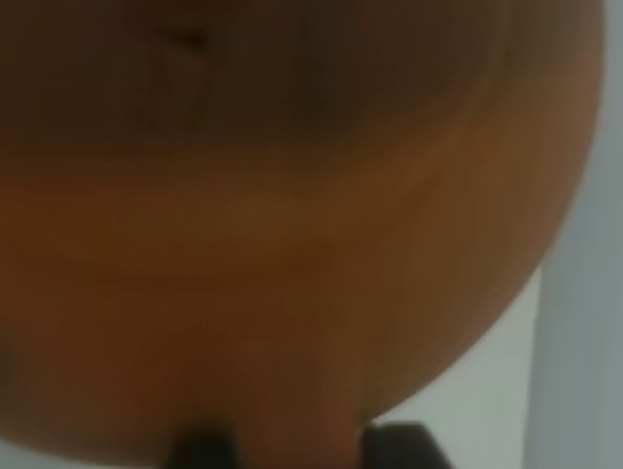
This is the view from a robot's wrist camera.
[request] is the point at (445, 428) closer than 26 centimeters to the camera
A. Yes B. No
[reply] B
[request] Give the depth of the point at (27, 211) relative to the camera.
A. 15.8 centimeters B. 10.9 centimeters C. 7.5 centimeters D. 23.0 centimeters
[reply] B
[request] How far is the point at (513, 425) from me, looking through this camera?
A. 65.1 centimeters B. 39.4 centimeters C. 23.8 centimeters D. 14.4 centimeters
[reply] B
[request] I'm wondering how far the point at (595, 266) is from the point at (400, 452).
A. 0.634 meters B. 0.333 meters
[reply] B
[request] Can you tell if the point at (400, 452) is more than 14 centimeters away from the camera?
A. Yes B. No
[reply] B
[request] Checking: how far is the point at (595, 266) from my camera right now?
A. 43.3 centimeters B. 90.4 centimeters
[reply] A
